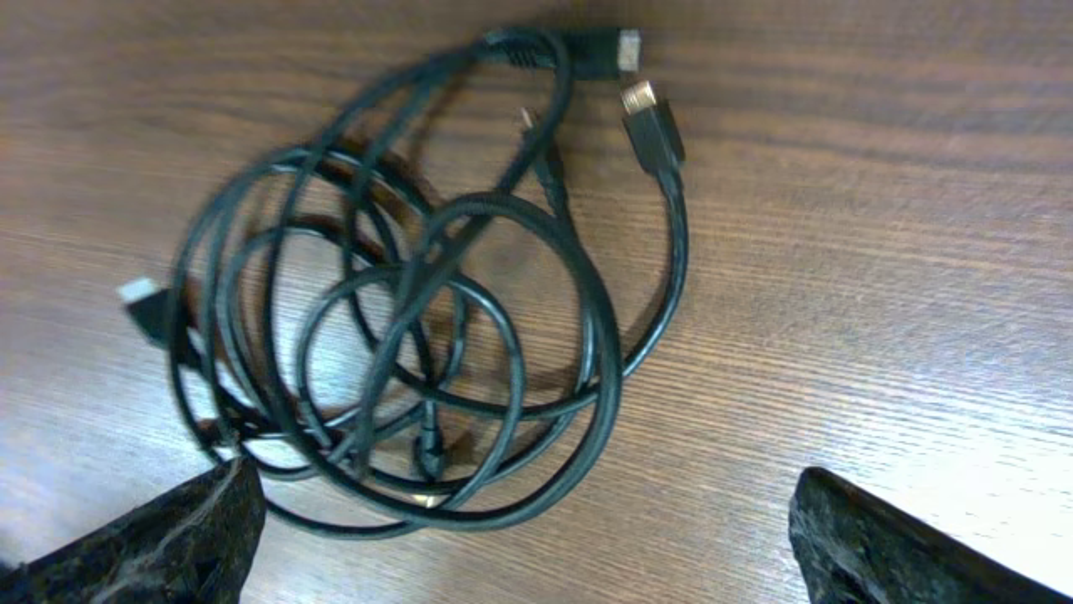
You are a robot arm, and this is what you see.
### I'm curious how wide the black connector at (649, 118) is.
Around 14 millimeters

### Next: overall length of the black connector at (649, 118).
Around 31 millimeters

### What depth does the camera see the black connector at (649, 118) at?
Around 172 millimeters

